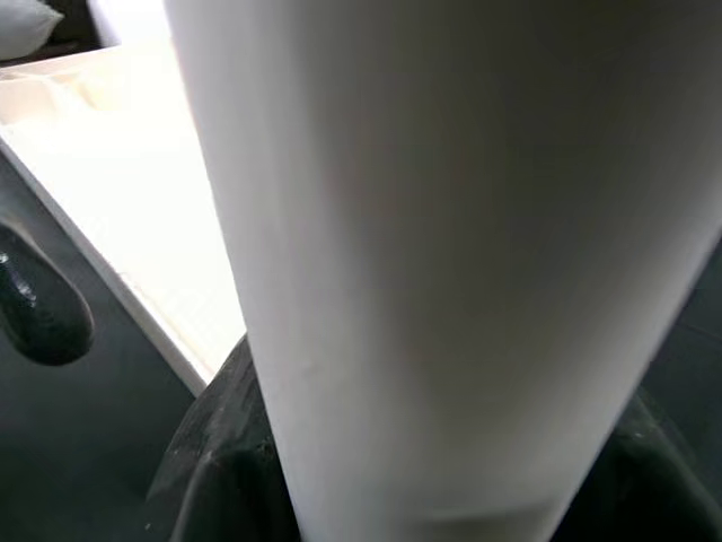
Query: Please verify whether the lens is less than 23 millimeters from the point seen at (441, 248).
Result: no
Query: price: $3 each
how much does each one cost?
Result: $3
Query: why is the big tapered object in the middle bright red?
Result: it isn't red, it's whitish-grey
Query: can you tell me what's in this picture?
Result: a close-up of a smooth, pale tapered object between dark gripper parts, with a brightly lit white surface and a dark rounded object off to the left.
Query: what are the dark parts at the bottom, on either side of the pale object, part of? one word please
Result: gripper
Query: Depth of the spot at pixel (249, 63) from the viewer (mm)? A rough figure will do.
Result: 48 millimeters
